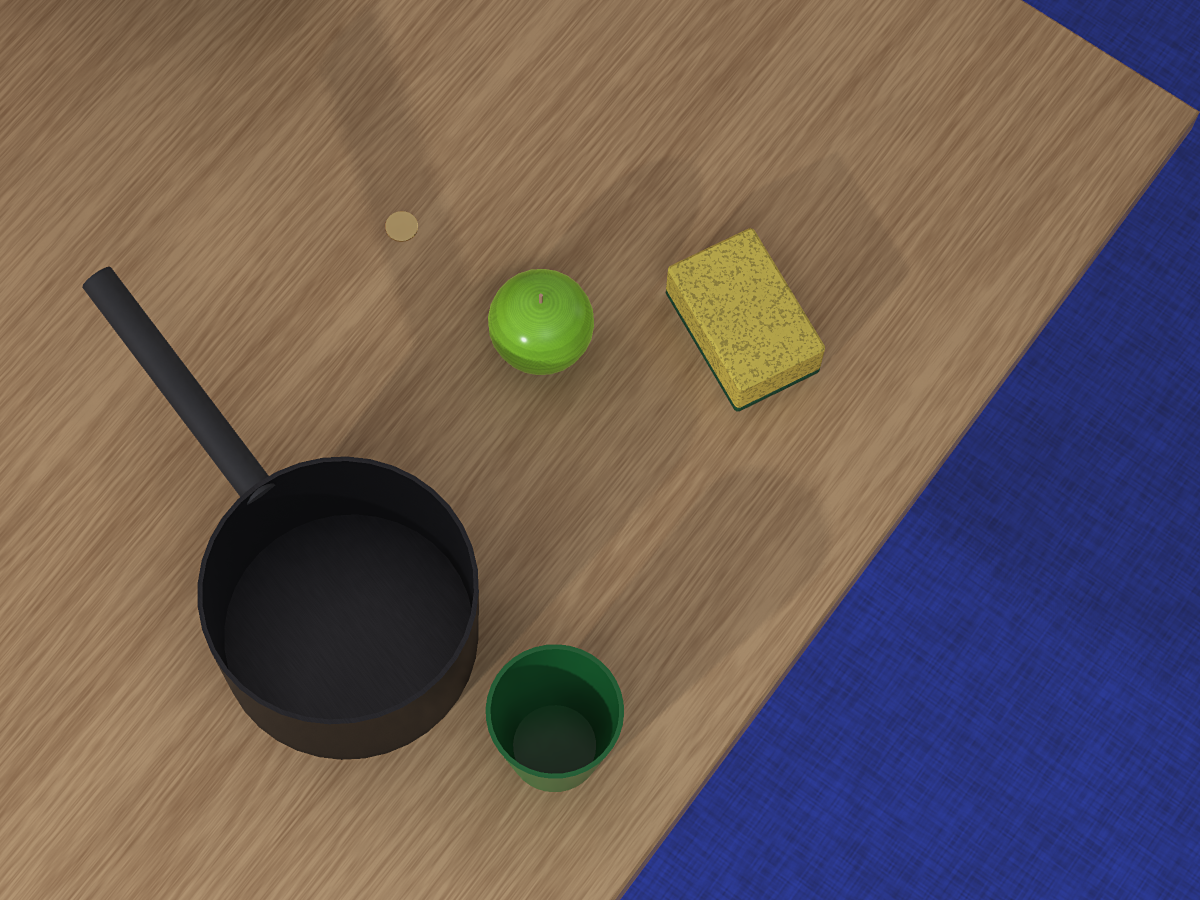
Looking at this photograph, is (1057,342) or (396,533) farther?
(1057,342)

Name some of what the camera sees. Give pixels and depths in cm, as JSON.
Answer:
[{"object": "sponge", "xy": [744, 319], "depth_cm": 170.2}, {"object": "pot", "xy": [321, 578], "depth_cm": 167.1}]

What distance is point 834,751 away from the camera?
2431 mm

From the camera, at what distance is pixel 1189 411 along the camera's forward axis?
2.560m

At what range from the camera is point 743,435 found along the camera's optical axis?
5.628 feet

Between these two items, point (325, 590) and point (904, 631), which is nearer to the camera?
point (325, 590)

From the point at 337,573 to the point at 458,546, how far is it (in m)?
0.096

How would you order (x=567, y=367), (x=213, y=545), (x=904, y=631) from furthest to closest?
(x=904, y=631) > (x=567, y=367) > (x=213, y=545)

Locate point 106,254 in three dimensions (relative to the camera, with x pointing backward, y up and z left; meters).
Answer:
(-1.754, 0.132, 0.333)

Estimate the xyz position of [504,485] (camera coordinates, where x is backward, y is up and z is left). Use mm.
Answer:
(-1700, -23, 62)

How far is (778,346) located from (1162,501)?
0.942 meters

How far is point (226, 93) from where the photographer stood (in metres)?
1.800

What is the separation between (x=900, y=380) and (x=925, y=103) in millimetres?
210

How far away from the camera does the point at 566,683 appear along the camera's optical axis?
1613 mm

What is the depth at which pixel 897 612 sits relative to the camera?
2481mm

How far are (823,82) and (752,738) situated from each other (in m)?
0.815

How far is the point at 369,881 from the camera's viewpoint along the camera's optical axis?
5.266ft

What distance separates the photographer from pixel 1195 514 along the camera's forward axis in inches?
99.29
